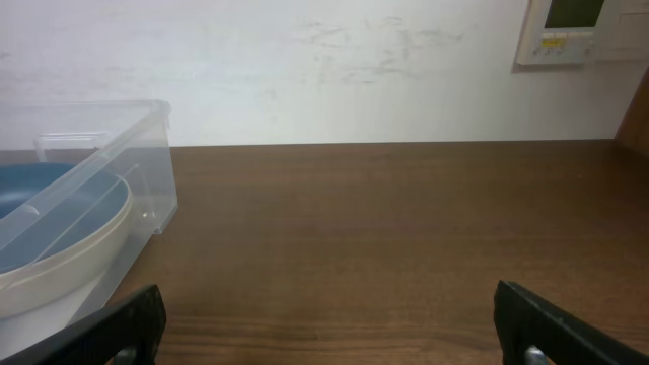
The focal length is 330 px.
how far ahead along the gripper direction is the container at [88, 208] About 6.3 in.
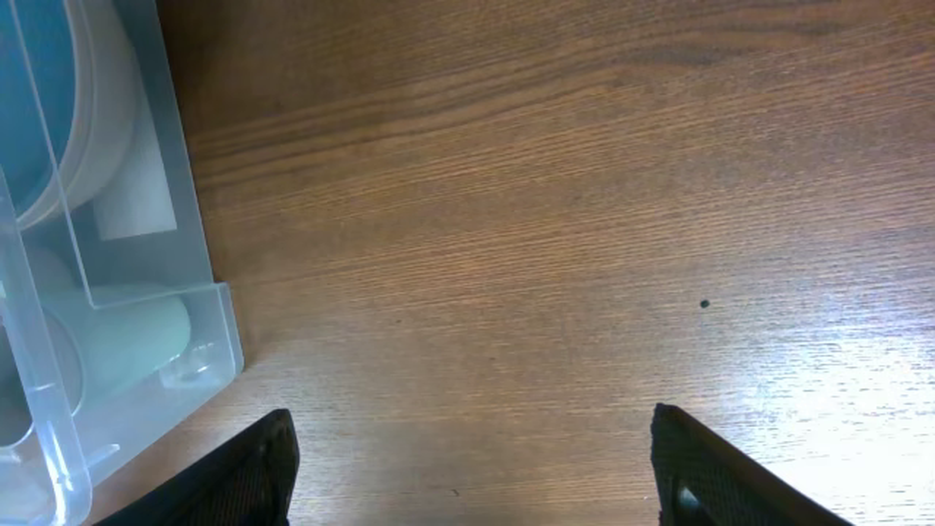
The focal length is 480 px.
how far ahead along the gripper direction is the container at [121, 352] About 5.7 in.
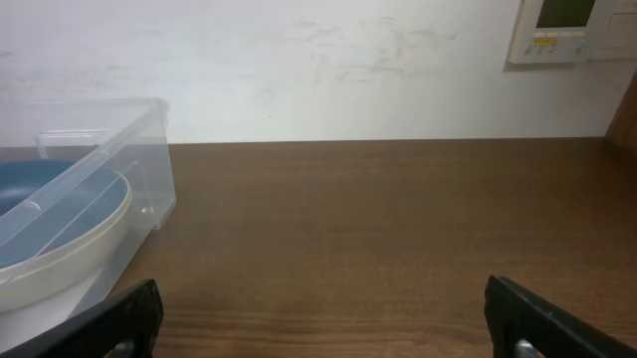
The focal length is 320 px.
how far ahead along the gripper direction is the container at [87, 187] About 6.1 in.
